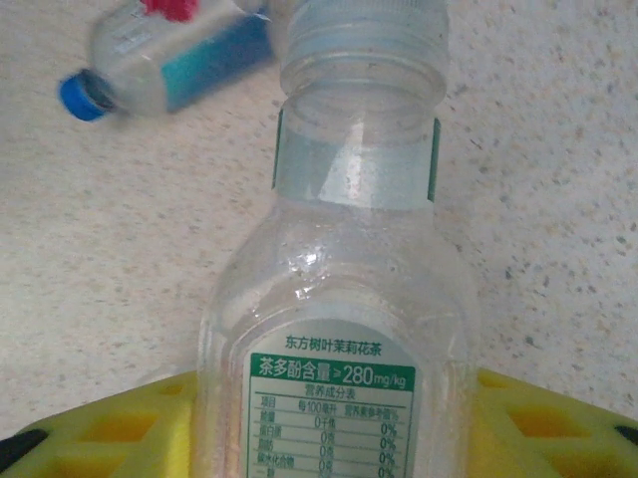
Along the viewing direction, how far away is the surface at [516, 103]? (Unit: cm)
19.0

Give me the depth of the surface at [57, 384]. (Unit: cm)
29.2

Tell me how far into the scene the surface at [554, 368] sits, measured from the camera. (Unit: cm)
17.3

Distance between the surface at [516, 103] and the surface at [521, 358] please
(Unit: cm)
12.3

